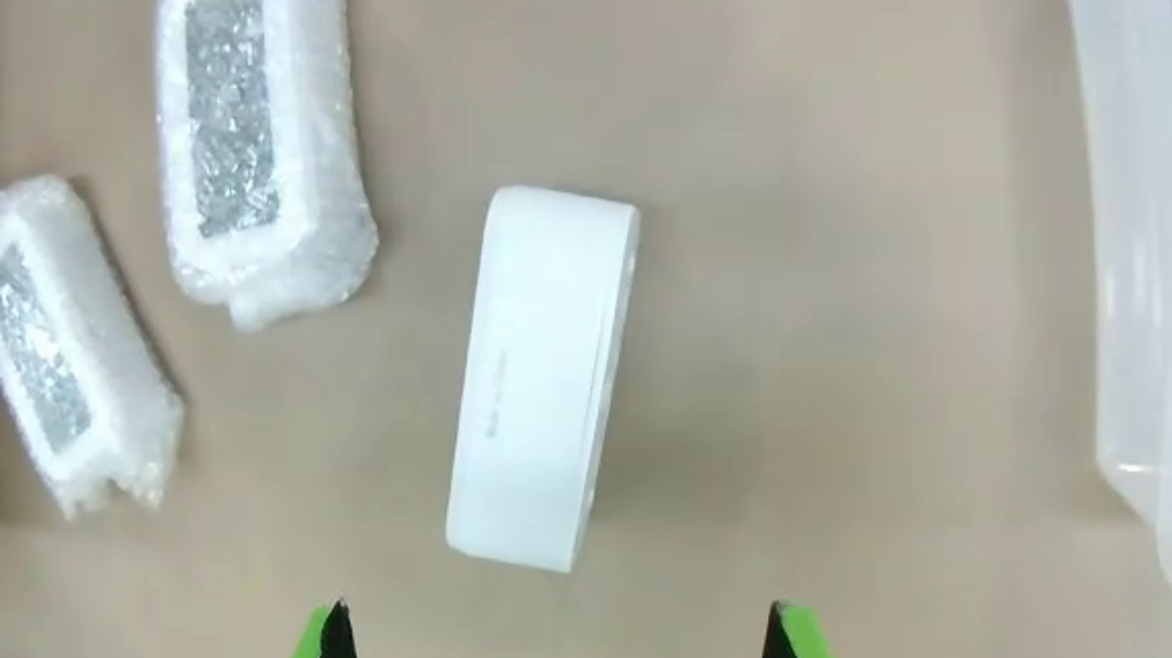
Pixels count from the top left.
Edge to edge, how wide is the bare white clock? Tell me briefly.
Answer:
The real-world width of the bare white clock is close to 49 millimeters.
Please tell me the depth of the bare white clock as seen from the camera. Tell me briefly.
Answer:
The depth of the bare white clock is 243 millimeters.
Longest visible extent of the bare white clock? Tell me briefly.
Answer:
At full length, the bare white clock measures close to 129 millimeters.
